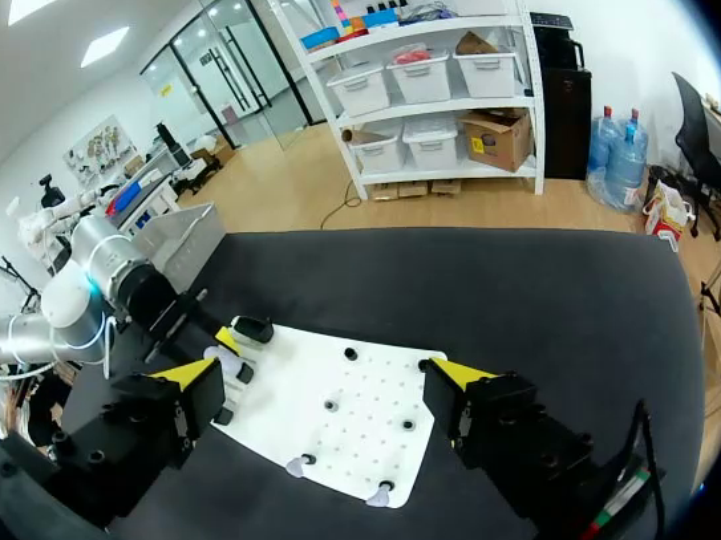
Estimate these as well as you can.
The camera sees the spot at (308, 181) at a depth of 2294 mm.
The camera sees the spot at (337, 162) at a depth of 2372 mm.
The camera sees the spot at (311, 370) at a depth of 293 mm.
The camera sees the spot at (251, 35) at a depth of 2366 mm.
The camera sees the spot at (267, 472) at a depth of 226 mm.
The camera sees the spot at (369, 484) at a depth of 195 mm.
